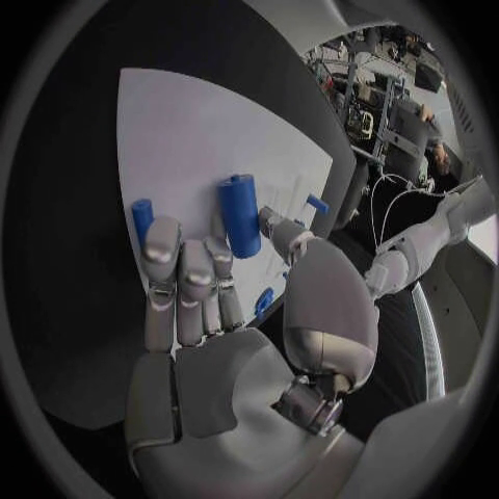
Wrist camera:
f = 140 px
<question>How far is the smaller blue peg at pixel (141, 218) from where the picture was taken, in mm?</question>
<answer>77 millimetres</answer>
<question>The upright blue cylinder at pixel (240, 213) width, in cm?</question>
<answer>3.2 centimetres</answer>
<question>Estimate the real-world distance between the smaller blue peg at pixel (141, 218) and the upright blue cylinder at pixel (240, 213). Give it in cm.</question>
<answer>7.6 centimetres</answer>
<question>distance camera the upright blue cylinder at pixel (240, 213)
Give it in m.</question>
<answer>0.117 metres</answer>
